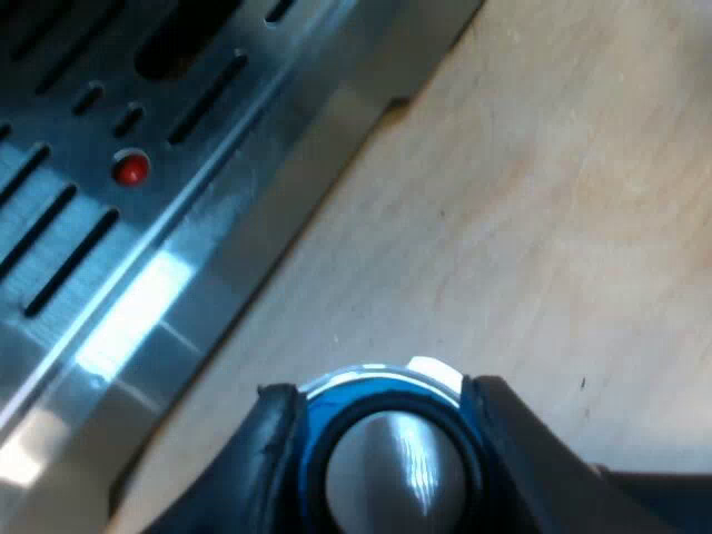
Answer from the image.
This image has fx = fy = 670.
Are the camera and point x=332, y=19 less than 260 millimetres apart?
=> Yes
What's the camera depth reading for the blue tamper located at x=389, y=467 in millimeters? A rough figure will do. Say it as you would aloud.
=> Eighty-seven millimetres
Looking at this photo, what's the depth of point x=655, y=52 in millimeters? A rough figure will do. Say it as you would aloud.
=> Two hundred sixty millimetres
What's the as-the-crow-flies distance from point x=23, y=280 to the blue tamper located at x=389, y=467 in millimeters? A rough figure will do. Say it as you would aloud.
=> One hundred thirty-four millimetres
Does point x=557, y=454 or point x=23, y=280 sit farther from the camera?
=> Point x=23, y=280
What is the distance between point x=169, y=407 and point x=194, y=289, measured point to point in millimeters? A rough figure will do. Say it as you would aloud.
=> Forty-seven millimetres
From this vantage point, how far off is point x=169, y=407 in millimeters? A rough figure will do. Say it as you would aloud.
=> Two hundred eleven millimetres
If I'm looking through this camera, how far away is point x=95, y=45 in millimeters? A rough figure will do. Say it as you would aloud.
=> Two hundred seven millimetres
